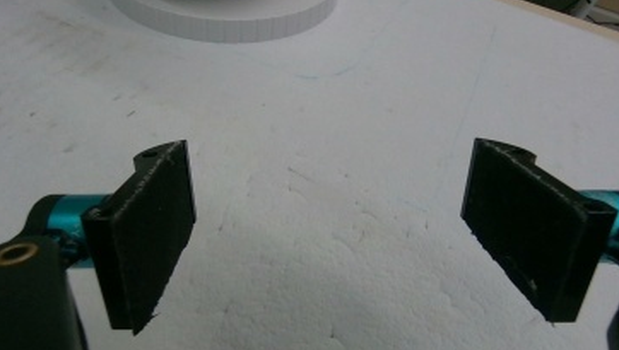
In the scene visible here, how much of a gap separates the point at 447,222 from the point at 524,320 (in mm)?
46

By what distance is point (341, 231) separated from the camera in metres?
0.154

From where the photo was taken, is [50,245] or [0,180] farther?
[0,180]

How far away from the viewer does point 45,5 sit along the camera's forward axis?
22.7 cm

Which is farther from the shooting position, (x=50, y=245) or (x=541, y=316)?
(x=541, y=316)

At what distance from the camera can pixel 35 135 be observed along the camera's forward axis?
16.2 cm

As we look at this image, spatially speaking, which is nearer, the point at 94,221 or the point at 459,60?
the point at 94,221

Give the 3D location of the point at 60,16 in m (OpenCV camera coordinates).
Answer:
(-0.152, -0.097, 0.223)

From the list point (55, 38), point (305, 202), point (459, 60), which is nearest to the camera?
point (305, 202)

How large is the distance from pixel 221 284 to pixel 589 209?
110 mm

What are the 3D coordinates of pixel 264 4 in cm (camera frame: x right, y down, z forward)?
(-2.9, -11.0, 24.0)

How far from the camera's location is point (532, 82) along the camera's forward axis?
0.249 meters

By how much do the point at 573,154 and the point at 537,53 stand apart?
10.4 centimetres

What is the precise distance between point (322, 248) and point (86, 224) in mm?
96

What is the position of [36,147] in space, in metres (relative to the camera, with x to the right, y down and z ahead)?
(-0.119, -0.012, 0.158)

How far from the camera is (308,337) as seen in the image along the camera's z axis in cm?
12.5

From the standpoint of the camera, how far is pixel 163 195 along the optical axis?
0.287 feet

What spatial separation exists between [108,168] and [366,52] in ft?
0.557

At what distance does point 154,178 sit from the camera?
0.277 ft

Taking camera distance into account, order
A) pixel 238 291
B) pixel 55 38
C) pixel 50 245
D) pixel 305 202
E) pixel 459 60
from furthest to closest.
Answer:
pixel 459 60 > pixel 55 38 > pixel 305 202 > pixel 238 291 > pixel 50 245

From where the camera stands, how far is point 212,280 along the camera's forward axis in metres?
0.133

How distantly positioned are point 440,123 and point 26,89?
21.5 cm

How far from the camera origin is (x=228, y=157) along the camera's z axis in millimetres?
171
